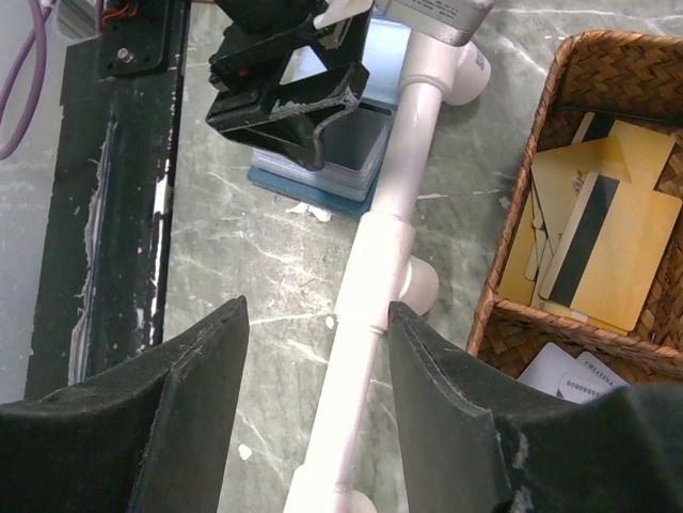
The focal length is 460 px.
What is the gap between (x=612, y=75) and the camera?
26.7cm

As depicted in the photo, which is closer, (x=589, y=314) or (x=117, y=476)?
(x=117, y=476)

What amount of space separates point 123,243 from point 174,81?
14.8cm

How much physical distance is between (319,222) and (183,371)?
0.258 meters

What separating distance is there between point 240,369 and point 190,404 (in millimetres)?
47

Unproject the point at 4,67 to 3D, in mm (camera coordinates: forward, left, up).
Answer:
(464, 347, 194)

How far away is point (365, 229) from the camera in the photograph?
0.876ft

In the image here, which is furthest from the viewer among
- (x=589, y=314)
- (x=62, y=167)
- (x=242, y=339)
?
(x=62, y=167)

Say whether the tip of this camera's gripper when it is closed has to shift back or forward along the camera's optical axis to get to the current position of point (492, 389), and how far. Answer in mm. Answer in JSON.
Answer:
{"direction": "back", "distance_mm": 71}

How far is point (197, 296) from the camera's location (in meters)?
0.353

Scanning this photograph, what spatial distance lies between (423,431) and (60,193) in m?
0.424

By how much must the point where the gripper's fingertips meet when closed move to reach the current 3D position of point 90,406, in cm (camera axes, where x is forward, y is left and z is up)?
(-8.5, 2.7, -0.3)

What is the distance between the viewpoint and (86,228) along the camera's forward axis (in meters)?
0.388

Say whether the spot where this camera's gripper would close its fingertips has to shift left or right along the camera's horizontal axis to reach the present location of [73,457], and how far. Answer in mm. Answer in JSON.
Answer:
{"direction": "left", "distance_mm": 21}

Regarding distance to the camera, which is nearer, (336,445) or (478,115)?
(336,445)

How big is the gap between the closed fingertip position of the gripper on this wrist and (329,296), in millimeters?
177

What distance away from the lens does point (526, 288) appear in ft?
0.955

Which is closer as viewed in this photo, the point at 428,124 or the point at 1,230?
the point at 428,124

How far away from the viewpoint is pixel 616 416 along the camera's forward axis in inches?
1.33

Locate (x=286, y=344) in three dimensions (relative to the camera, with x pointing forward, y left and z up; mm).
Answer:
(326, 39, -62)

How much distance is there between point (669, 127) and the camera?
291 millimetres

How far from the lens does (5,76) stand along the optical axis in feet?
1.515

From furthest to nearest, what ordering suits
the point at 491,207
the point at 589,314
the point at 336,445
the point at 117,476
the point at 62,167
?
the point at 62,167
the point at 491,207
the point at 589,314
the point at 336,445
the point at 117,476

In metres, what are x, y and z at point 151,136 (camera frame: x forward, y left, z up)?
(0.398, 0.166, 0.104)

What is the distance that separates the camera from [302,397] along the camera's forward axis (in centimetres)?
31.6

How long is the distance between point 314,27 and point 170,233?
22.7 centimetres

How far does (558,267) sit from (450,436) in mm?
250
